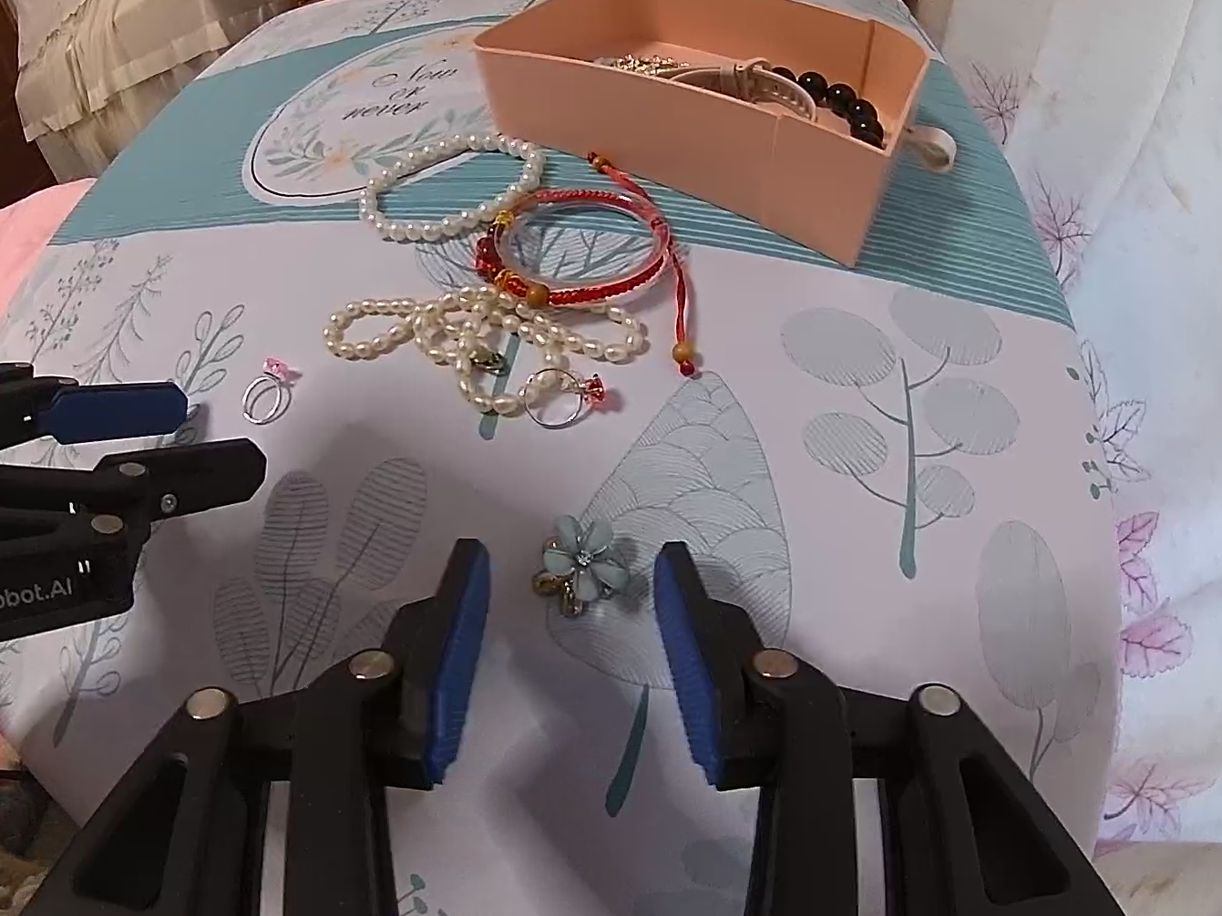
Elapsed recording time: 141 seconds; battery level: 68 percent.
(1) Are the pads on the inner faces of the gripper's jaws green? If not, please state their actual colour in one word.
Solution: Blue
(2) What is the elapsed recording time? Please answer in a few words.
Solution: 141 seconds
(3) I'd like the distance from the camera to the pale blue flower brooch seen at 582,568.
Solution: about 13 cm
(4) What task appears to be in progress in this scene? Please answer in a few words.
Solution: Picking up and tidying jewellery
(5) How far from the camera would you say the red stone seen at 559,395 is?
Solution: about 16 cm
(6) Please work out how wide the pale blue flower brooch seen at 582,568 is.
Solution: about 2 cm
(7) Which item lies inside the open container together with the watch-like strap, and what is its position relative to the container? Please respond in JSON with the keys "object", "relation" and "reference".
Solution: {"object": "black bead bracelet", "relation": "in", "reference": "pink box"}
